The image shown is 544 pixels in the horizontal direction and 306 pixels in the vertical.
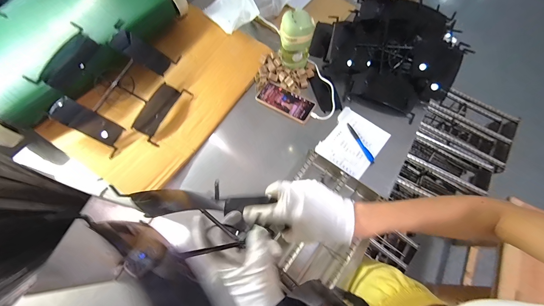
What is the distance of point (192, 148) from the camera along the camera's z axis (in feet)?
2.05

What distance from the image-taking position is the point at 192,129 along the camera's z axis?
2.112 feet

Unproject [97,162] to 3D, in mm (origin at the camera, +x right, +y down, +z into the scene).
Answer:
(-420, 23, 576)

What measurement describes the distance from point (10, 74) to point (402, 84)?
0.98m

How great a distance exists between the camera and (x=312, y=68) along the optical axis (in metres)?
0.72

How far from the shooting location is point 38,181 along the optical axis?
392 millimetres

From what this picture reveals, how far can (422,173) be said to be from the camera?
76.4cm

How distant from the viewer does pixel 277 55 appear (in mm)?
717

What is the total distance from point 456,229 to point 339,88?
1.572ft

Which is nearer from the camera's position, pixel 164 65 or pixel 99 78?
pixel 99 78

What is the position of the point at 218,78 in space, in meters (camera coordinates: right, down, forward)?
(-0.157, -0.221, 0.709)

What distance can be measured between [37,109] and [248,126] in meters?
0.50

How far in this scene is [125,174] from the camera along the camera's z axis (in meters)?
0.57

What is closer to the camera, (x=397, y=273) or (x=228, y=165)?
(x=397, y=273)

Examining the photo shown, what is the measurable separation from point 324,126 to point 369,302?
41.0 cm

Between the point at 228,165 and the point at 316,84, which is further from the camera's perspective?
the point at 316,84

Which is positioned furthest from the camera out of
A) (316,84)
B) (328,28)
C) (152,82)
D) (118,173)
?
(328,28)

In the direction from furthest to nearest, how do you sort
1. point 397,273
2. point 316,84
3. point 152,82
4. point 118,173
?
point 316,84, point 152,82, point 118,173, point 397,273

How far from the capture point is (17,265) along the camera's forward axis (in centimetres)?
37.1

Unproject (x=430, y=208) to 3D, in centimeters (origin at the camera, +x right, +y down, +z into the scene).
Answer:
(22.9, 8.1, 34.6)

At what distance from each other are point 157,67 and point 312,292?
740 mm

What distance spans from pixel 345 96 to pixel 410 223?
0.44 m

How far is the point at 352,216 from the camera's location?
34.6 cm
